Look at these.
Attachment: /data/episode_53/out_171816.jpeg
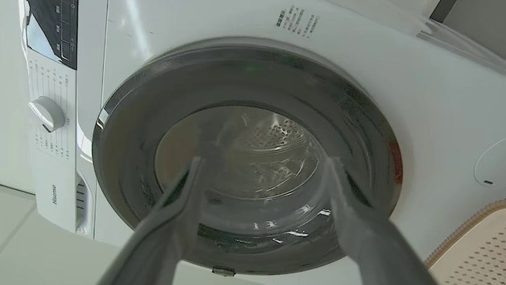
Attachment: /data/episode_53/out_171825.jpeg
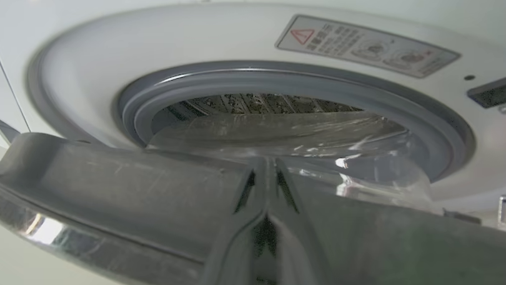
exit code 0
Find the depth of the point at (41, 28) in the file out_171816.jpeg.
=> 17 in
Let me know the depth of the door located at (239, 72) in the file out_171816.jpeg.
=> 15 in
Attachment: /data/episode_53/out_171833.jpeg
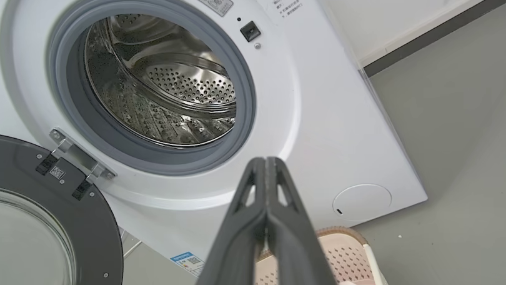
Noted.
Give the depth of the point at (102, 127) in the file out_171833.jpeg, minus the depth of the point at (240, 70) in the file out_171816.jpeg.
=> 9 in
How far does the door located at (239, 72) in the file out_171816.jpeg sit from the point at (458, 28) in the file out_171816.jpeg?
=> 31 in
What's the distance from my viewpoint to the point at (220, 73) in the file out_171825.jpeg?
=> 8 in
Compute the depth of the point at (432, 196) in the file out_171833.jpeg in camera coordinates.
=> 25 in
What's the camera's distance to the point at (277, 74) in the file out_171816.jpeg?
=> 15 in
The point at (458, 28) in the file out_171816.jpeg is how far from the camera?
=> 33 in
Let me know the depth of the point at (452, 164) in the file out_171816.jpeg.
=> 19 in
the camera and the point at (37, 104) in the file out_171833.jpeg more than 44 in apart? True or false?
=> False
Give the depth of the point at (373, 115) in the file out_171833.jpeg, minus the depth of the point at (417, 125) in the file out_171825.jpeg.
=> 11 in
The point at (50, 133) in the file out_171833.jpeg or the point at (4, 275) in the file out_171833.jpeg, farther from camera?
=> The point at (50, 133) in the file out_171833.jpeg
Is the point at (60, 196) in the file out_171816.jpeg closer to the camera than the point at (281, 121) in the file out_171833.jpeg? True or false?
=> False
